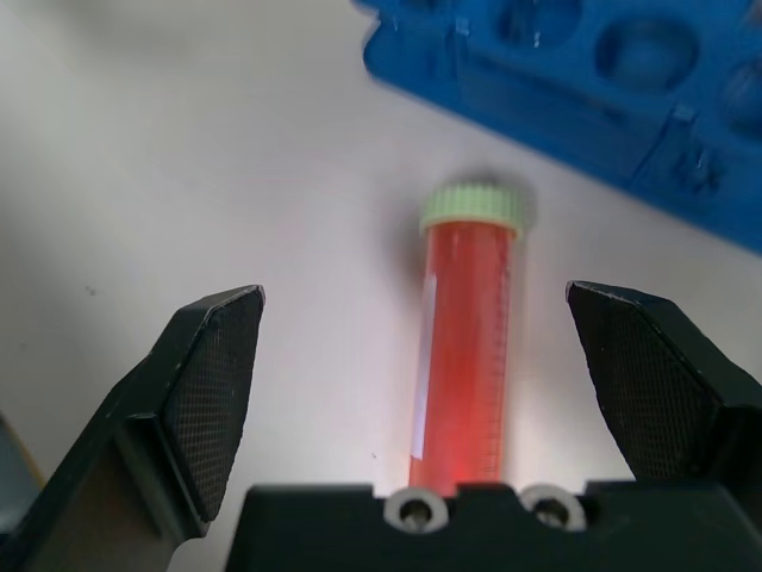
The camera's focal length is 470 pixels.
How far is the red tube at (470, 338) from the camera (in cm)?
15.3
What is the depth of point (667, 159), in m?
0.147
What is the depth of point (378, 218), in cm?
19.0
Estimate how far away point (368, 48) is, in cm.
19.8
